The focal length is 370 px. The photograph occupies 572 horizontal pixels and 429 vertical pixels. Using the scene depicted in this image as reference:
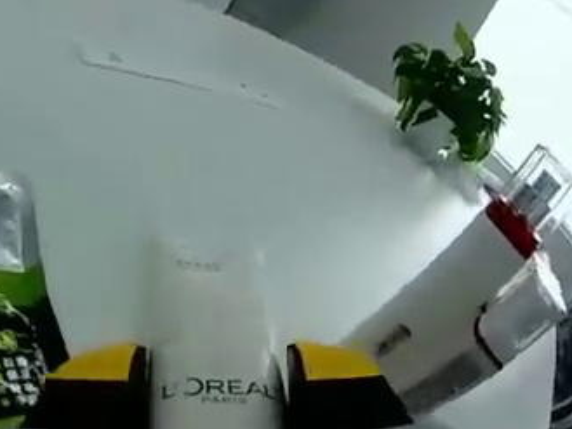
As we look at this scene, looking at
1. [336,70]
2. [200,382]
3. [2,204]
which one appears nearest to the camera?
[200,382]

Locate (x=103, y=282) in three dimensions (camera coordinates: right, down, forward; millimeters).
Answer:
(-84, 34, 156)

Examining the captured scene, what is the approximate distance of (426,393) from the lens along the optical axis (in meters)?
0.167

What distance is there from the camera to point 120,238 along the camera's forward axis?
7.13 inches

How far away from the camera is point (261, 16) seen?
3070 mm

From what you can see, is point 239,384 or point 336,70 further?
point 336,70

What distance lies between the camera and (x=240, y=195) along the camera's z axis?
0.923ft

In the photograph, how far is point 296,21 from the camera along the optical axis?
2850 mm

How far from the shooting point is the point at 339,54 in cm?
264.1

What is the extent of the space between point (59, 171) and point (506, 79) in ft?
8.398

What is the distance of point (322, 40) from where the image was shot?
2.719m

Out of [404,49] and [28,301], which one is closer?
[28,301]

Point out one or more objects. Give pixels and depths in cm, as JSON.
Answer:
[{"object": "potted plant", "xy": [449, 92], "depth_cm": 82.1}, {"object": "white table", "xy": [4, 110], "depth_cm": 18.4}, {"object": "pump bottle", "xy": [522, 207], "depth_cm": 16.1}]

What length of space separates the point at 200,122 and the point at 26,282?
0.787 ft

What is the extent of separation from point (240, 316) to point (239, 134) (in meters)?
0.268

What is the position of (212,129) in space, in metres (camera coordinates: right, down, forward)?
(-0.068, -0.080, 0.335)

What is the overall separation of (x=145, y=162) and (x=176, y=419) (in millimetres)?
192

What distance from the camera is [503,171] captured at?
2.021m
